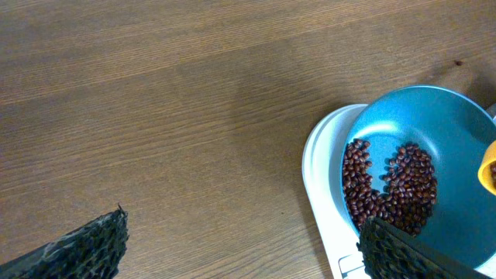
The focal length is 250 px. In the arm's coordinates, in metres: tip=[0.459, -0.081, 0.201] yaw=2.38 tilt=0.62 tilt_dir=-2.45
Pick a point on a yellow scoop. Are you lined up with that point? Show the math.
Yellow scoop: pixel (484, 173)
Going straight down, the gripper lands at: (233, 196)
Gap right in the image ≈ 0.171 m
Gap up in the image ≈ 0.024 m
Image right, in the arm's axes = (cos(yaw), sin(yaw)) = (cos(2.38), sin(2.38)) = (-0.724, 0.690)
Image up, in the arm's axes = (-sin(yaw), cos(yaw)) = (-0.690, -0.724)
Move = gap right · image right + gap up · image up = 0.171 · (-0.724, 0.690) + 0.024 · (-0.690, -0.724) = (-0.140, 0.101) m
New position = tip + move = (0.459, -0.081) + (-0.140, 0.101) = (0.319, 0.020) m
Length of the move = √((-0.140)² + 0.101²) = 0.173 m
Lined up (within 0.02 m)? 0.173 ≥ 0.02, so no
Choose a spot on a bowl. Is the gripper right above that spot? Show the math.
Bowl: pixel (426, 115)
Going straight down, the gripper lands at: (233, 196)
Gap right in the image ≈ 0.199 m
Gap up in the image ≈ 0.086 m
Image right, in the arm's axes = (cos(yaw), sin(yaw)) = (cos(2.38), sin(2.38)) = (-0.724, 0.690)
Image up, in the arm's axes = (-sin(yaw), cos(yaw)) = (-0.690, -0.724)
Move = gap right · image right + gap up · image up = 0.199 · (-0.724, 0.690) + 0.086 · (-0.690, -0.724) = (-0.203, 0.075) m
New position = tip + move = (0.459, -0.081) + (-0.203, 0.075) = (0.256, -0.006) m
Length of the move = √((-0.203)² + 0.075²) = 0.216 m
Lined up (within 0.02 m)? 0.216 ≥ 0.02, so no
